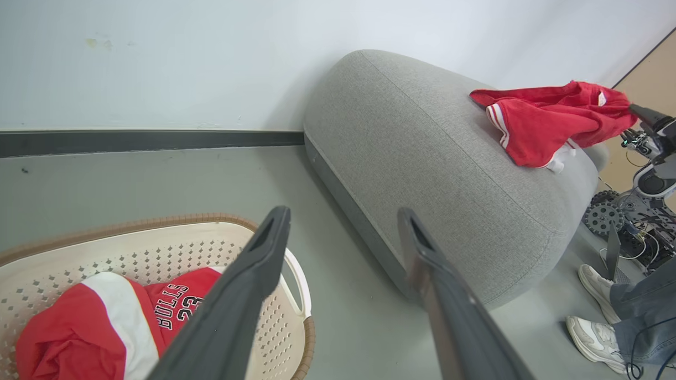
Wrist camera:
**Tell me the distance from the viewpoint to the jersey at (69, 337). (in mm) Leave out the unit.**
246

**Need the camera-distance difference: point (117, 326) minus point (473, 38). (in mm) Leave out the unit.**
-530

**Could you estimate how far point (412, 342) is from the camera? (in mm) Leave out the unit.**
513

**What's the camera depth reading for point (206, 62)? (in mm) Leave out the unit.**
481

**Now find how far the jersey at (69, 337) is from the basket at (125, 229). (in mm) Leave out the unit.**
120

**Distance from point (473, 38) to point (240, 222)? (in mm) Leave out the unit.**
860

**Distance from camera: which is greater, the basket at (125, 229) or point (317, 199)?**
point (317, 199)

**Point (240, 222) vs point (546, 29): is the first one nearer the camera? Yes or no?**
Yes

